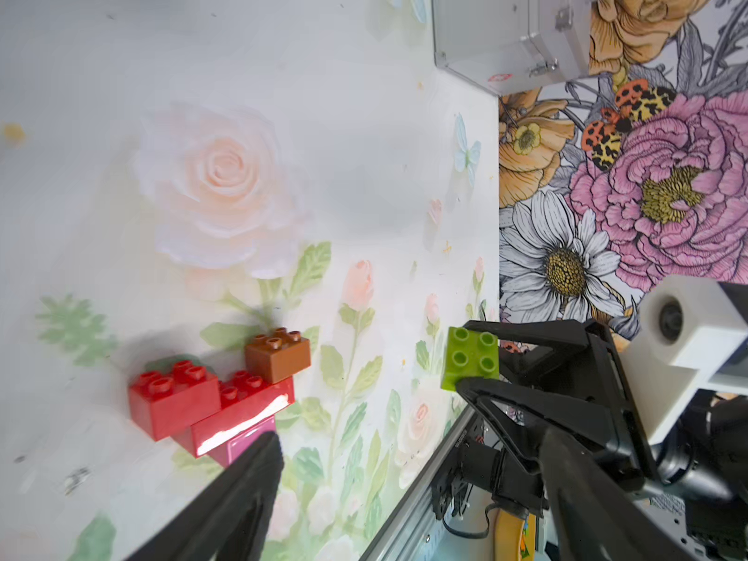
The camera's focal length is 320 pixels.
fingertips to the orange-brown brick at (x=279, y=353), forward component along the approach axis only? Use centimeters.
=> 10.2 centimeters
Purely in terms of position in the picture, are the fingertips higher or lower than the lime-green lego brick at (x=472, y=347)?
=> lower
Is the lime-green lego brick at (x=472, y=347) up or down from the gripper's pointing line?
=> down
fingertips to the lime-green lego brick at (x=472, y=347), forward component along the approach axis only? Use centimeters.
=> 9.4 centimeters
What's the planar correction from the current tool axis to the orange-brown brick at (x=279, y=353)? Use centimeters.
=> 9.0 centimeters left; 5.2 centimeters down
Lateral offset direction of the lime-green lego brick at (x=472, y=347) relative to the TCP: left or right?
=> right
